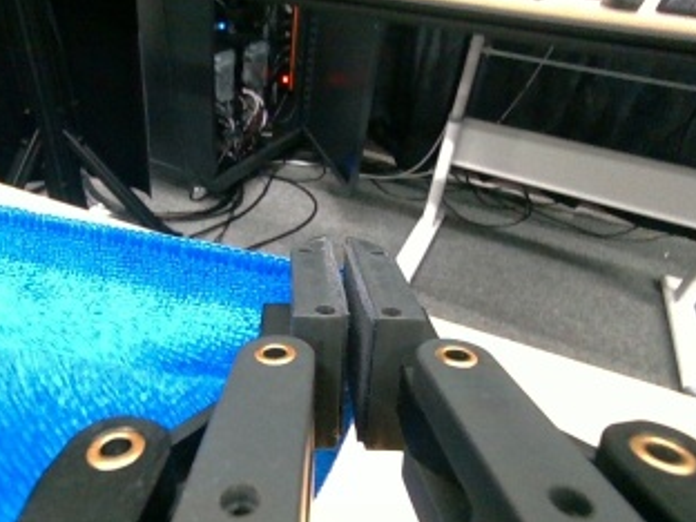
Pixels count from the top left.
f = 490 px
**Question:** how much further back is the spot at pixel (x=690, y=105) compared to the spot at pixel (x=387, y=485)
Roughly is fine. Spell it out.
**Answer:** One hundred thirty-one centimetres.

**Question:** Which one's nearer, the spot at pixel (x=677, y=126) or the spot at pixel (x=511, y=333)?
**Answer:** The spot at pixel (x=511, y=333).

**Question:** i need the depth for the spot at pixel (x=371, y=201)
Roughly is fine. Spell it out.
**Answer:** One hundred seventy-six centimetres.

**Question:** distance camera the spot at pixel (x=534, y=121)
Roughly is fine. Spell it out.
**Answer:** One hundred seventy-two centimetres.

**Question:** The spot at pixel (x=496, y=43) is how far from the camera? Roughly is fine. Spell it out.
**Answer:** One hundred forty-three centimetres.

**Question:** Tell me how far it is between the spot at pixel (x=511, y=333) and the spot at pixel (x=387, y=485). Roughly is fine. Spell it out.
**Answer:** One hundred fourteen centimetres.

